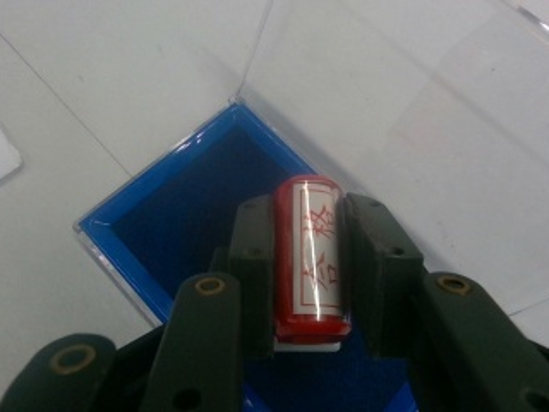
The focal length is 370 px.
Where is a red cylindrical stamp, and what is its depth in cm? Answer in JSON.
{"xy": [313, 321], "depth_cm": 8.7}
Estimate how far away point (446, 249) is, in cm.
16.5
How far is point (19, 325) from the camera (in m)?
0.141
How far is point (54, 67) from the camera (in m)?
0.180
